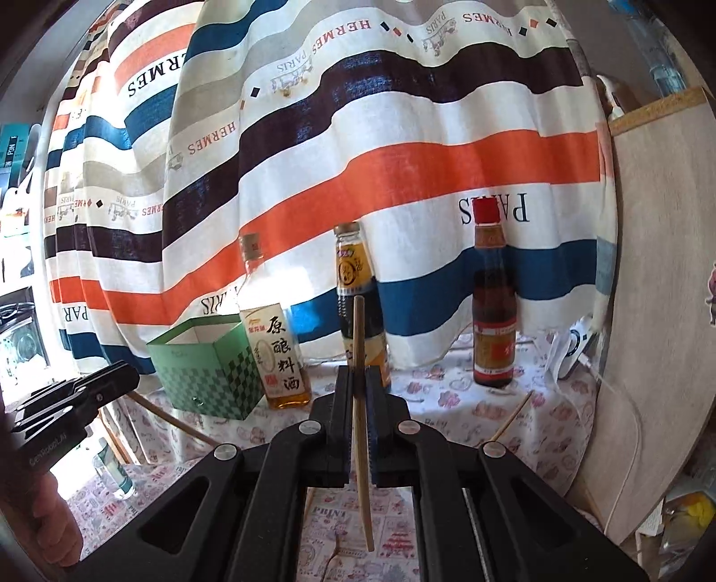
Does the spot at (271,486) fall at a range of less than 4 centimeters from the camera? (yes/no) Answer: No
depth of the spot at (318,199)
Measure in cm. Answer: 34.7 centimeters
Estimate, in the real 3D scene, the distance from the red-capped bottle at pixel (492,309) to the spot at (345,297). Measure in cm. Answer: 19.2 centimeters
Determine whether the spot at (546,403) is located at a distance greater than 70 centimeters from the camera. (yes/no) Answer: No
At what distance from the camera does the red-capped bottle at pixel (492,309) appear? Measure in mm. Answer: 326 millimeters
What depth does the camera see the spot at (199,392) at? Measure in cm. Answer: 36.3 centimeters
